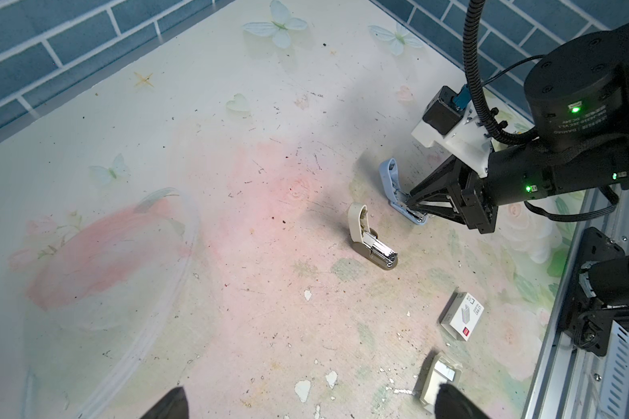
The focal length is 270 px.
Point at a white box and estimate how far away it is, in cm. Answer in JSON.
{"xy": [466, 310], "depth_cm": 35.8}
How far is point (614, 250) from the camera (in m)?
0.458
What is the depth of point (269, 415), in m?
0.292
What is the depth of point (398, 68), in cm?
50.9
